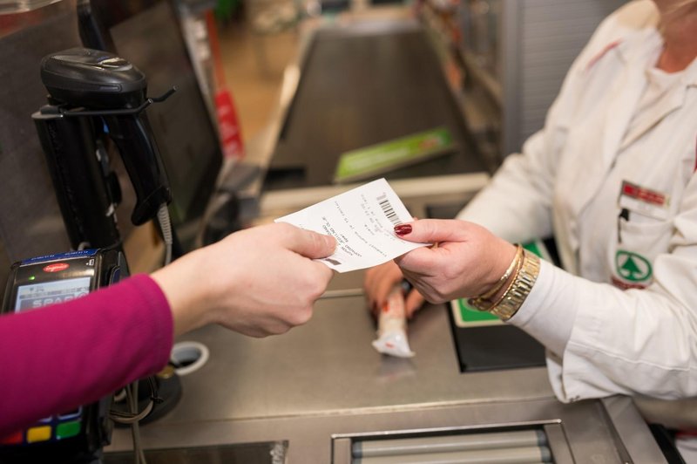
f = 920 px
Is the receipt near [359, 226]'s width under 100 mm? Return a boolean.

True

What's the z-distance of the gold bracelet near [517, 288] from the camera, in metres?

About 0.802 m.

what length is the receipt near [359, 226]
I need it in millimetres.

About 124 mm.

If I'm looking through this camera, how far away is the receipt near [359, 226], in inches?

About 29.4 in.

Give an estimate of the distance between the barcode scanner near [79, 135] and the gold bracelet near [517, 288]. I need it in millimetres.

About 391 mm.

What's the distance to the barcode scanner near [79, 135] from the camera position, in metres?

About 0.754 m.

